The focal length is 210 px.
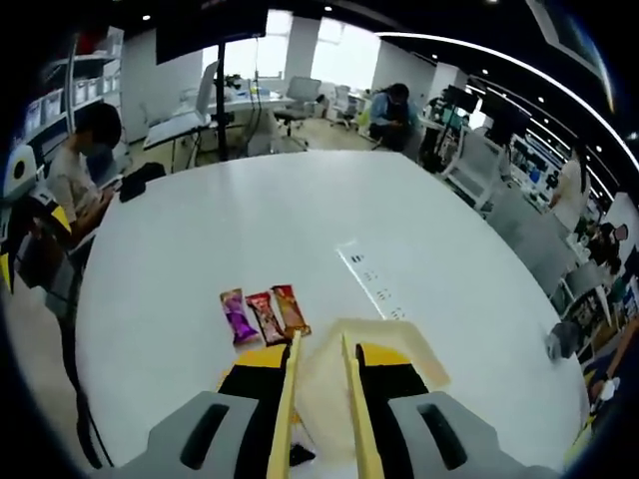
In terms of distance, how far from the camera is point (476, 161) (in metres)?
1.054

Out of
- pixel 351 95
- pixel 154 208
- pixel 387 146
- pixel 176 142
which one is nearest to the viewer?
pixel 154 208

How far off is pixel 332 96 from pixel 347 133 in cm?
109.3

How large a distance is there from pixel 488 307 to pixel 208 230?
2.033 feet

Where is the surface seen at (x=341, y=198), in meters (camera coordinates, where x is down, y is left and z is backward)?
(-0.121, -0.047, -0.523)

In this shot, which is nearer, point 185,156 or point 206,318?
point 206,318

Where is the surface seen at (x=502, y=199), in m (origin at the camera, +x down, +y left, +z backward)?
(-0.186, -0.712, -0.598)

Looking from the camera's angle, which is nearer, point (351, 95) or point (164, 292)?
point (164, 292)

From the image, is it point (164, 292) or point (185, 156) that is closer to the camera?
point (164, 292)

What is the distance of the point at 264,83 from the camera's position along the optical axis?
3.277 meters

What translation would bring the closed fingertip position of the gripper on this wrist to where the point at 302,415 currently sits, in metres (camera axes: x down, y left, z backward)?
(0.148, 0.037, -0.064)

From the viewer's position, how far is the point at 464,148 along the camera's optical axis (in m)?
1.141

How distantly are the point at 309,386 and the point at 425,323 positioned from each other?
21.5 cm

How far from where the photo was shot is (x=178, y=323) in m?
0.242

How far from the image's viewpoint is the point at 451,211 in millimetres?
599

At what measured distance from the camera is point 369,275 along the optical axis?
364mm

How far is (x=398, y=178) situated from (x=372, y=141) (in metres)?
3.312

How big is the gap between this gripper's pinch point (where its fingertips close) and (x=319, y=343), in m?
0.162

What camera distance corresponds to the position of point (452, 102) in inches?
96.02

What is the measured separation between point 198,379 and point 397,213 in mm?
546

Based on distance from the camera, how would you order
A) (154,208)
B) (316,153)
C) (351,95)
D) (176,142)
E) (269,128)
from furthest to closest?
(351,95)
(176,142)
(269,128)
(316,153)
(154,208)

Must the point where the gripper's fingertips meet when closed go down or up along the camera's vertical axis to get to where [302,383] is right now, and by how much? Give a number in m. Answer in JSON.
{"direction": "down", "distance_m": 0.115}

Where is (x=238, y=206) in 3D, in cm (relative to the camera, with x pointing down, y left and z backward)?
(-8.9, 19.1, -44.2)

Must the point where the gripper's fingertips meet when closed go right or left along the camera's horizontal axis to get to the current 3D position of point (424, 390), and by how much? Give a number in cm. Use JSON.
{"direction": "right", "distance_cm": 2.6}

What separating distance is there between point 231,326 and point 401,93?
7.247 feet

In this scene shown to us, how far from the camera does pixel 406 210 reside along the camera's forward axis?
539 millimetres

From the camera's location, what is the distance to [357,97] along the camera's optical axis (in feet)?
11.005
